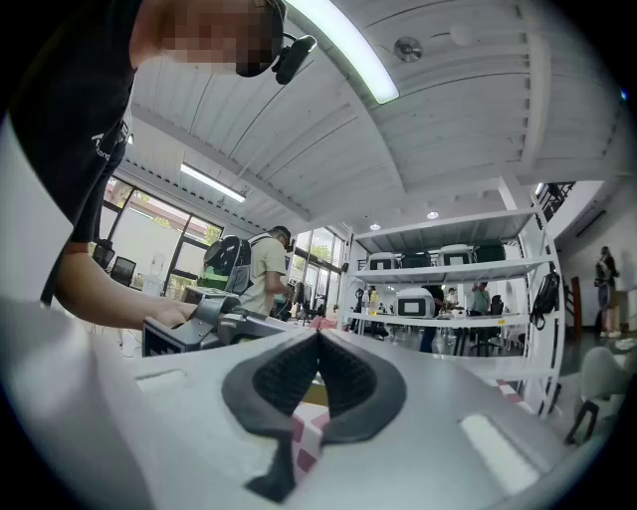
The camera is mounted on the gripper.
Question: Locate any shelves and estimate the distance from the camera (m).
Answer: x=448, y=270, 1.08 meters

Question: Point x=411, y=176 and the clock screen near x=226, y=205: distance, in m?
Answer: clock screen not found

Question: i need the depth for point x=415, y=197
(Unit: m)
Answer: 2.19

